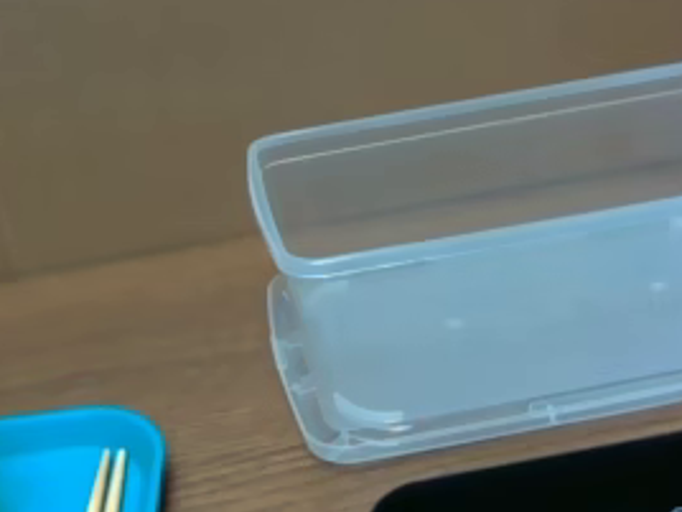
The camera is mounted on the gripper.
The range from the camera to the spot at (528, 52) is 62.1 cm.
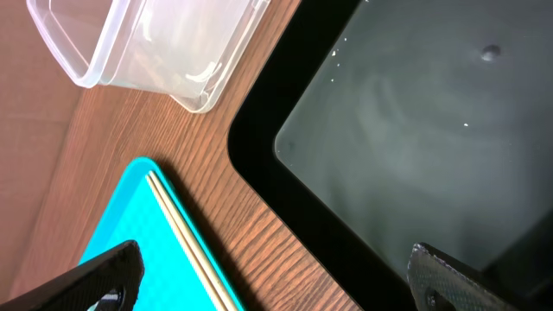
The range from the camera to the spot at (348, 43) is 18.8 cm.
